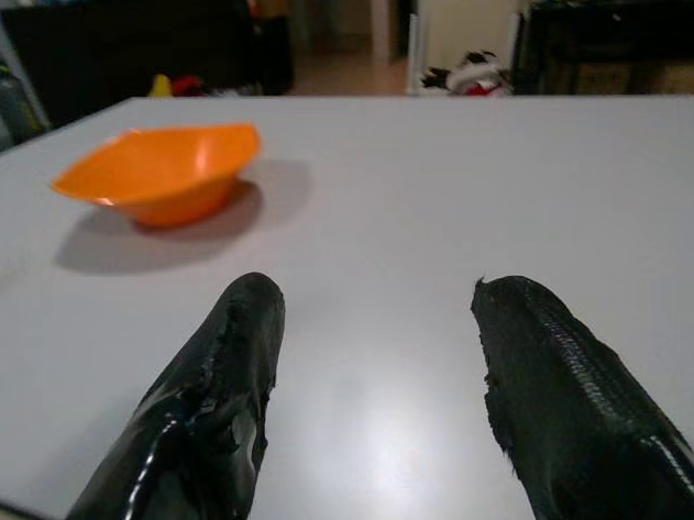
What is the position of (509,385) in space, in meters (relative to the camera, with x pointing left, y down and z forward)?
(-0.030, 0.023, 0.081)

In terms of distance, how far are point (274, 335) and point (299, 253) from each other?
0.873 feet

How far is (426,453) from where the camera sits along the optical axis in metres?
0.204

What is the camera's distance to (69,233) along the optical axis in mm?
418

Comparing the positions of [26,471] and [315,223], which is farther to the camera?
[315,223]

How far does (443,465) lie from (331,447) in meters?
0.052

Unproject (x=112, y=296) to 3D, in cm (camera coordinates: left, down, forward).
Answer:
(17.6, 2.7, 33.5)

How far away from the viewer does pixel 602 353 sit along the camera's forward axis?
0.067 metres

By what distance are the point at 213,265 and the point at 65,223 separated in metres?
0.192

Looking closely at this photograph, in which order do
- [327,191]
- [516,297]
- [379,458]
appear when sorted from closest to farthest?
[516,297] < [379,458] < [327,191]

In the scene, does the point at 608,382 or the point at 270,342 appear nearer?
the point at 608,382

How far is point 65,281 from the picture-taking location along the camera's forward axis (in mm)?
356

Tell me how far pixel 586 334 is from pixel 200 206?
1.210ft

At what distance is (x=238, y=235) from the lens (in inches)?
15.35

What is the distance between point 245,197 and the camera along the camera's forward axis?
0.449 m

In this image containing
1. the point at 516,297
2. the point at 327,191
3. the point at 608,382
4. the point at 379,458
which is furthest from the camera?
the point at 327,191

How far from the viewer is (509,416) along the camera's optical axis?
8.1 centimetres

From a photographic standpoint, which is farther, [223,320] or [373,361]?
[373,361]

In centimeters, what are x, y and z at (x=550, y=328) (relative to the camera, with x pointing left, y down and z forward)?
(-3.3, 1.1, 7.2)

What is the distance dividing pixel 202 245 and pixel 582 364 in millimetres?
355

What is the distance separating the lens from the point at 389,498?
18.8 cm

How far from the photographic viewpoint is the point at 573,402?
0.208ft

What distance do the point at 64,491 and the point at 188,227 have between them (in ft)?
0.805
